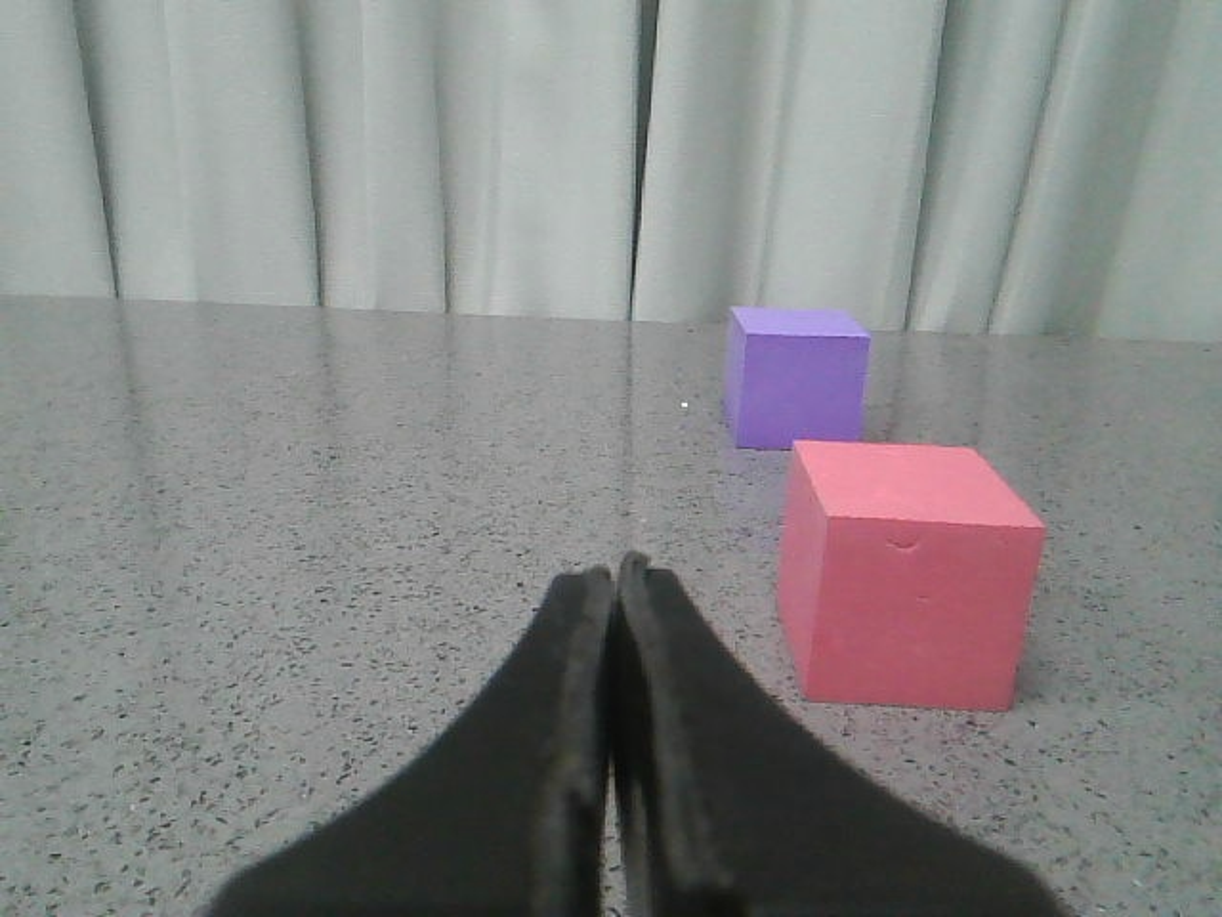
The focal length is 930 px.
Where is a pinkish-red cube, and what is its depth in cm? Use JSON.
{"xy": [907, 572], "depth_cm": 26.1}
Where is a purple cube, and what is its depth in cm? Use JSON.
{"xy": [795, 375], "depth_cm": 45.8}
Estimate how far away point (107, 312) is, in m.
0.691
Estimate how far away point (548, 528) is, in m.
0.379
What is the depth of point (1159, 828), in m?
0.233
